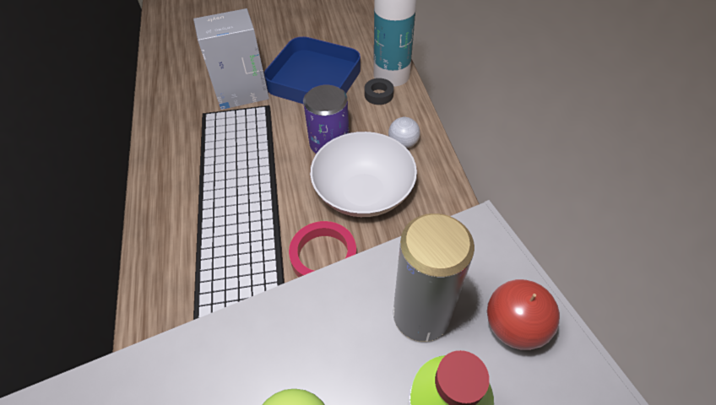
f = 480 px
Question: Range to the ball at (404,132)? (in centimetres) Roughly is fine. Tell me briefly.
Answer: 83 centimeters from the camera.

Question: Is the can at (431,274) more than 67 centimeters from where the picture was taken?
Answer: No

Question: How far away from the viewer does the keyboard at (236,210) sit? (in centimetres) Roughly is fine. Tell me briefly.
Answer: I'd estimate 78 centimeters.

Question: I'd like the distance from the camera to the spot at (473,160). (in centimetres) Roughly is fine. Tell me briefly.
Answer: About 195 centimeters from the camera.

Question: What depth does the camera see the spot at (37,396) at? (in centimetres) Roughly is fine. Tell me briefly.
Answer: Around 41 centimeters.

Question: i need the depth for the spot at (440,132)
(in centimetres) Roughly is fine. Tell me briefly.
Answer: It's roughly 89 centimeters from the lens.

